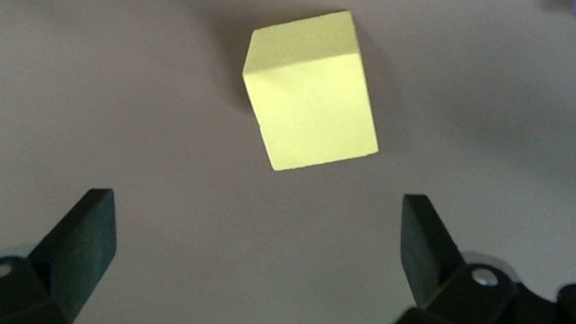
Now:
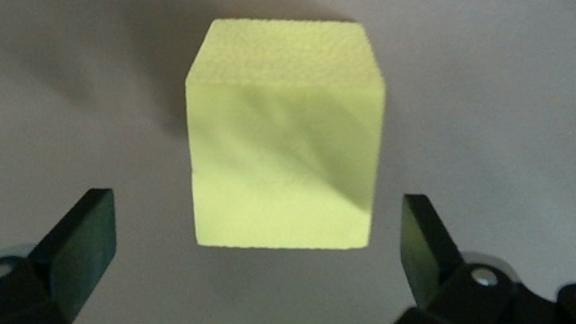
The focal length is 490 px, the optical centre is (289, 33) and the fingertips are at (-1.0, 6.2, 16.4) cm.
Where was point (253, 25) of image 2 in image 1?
[279, 29]
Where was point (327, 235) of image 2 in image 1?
[351, 149]
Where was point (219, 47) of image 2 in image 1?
[259, 48]
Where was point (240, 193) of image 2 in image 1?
[291, 134]
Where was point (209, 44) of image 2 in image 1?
[253, 48]
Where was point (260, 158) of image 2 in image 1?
[297, 110]
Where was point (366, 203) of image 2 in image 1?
[369, 124]
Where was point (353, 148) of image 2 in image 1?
[351, 92]
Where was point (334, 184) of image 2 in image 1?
[346, 117]
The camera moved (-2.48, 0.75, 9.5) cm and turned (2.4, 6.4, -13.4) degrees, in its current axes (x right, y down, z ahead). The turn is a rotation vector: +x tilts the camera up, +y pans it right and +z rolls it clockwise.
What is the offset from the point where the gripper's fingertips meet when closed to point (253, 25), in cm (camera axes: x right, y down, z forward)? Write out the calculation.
In image 1: (279, 29)
Lens distortion: small
Without the rotation = (279, 29) rotated by (-2.4, -6.4, 13.4) degrees = (223, 41)
Parallax in x = 223 - 253 = -30 px
Pixels from centre = 223 - 289 = -66 px
Depth = (focal length · move right - pixels from centre · move ahead) / parallax = (490 · (-2.48) - (-66) · 9.5) / (-30) = (-1215.2 - (-627)) / (-30) = -588.2 / (-30) = 19.6 cm
Right of the camera = (x - centre x) · depth / focal length = (253 - 289) · 19.6 / 490 = -1.4 cm
Down from the camera = (y - centre y) · depth / focal length = (25 - 33) · 19.6 / 490 = -0.3 cm
Offset = (right, down, depth) - fingertips = (-1.4, -0.3, 19.6) - (-1.0, 6.2, 16.4) = (-0.4, -6.5, 3.2) cm
Between the fingers? no
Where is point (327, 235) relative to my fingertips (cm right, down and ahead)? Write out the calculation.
In image 1: (351, 149)
Lens distortion: small
Without the rotation = (351, 149) rotated by (-2.4, -6.4, 13.4) degrees = (266, 175)
Parallax in x = 266 - 327 = -61 px
Pixels from centre = 266 - 289 = -23 px
Depth = (focal length · move right - pixels from centre · move ahead) / parallax = (490 · (-2.48) - (-23) · 9.5) / (-61) = (-1215.2 - (-218.5)) / (-61) = -996.7 / (-61) = 16.3 cm
Right of the camera = (x - centre x) · depth / focal length = (327 - 289) · 16.3 / 490 = 1.3 cm
Down from the camera = (y - centre y) · depth / focal length = (235 - 33) · 16.3 / 490 = 6.7 cm
Offset = (right, down, depth) - fingertips = (1.3, 6.7, 16.3) - (-1.0, 6.2, 16.4) = (2.3, 0.5, -0.1) cm
Between the fingers? maybe
